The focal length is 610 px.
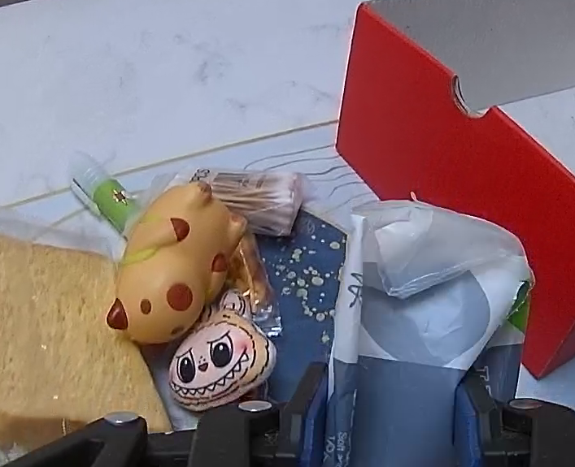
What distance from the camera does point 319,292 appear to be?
0.33 meters

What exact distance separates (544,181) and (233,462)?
0.685 feet

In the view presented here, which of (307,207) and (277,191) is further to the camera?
(307,207)

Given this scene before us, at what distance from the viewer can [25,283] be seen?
10.09 inches

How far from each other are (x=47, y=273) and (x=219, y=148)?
0.561 feet

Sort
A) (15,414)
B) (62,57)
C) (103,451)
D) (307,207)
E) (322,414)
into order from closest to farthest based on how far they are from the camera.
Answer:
(103,451)
(322,414)
(15,414)
(307,207)
(62,57)

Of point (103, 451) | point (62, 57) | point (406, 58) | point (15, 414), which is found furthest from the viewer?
point (62, 57)

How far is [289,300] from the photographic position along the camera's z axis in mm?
323

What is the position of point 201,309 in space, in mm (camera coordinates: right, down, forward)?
(-39, 33, 267)

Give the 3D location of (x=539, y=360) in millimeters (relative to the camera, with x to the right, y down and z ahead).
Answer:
(125, 65, 283)

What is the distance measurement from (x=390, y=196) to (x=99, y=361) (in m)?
0.20

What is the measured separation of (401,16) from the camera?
0.36m

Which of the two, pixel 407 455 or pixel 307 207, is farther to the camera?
pixel 307 207

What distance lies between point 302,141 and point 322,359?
0.571 ft

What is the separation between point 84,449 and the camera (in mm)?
90

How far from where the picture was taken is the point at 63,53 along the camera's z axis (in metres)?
0.49

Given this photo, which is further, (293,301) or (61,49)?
(61,49)

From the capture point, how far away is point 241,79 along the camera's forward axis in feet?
1.54

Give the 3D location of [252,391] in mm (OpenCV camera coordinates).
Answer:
(-17, 70, 266)

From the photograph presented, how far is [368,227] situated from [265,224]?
0.20 m

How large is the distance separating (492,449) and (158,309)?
18.0 cm

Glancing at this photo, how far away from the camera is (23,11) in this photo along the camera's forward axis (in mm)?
542

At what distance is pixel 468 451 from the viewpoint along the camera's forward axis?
10.5cm
